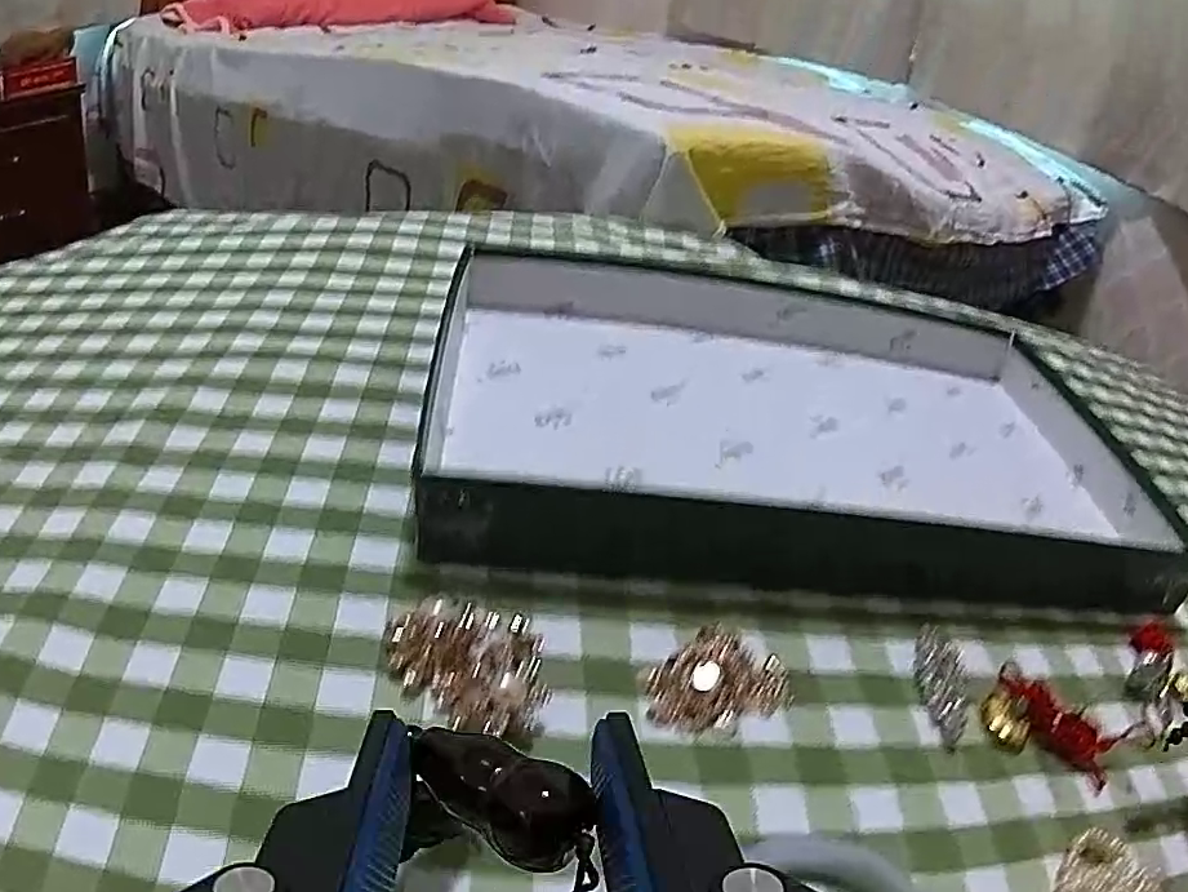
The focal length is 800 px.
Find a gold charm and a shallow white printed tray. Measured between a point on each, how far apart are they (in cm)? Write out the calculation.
Gold charm: at (712, 678), depth ≈ 21.5 cm
Shallow white printed tray: at (577, 381), depth ≈ 35.0 cm
Gap in the image plane ≈ 11.3 cm
Depth gap = 35.0 − 21.5 = 13.5 cm
Straight-line distance = √(gap in the image plane² + depth gap²) = √(11.3² + 13.5²) = 17.6 cm
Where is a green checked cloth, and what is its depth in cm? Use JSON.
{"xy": [39, 597], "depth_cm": 22.3}
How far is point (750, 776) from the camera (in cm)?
19.7
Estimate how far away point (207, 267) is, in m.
0.440
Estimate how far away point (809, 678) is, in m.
0.226
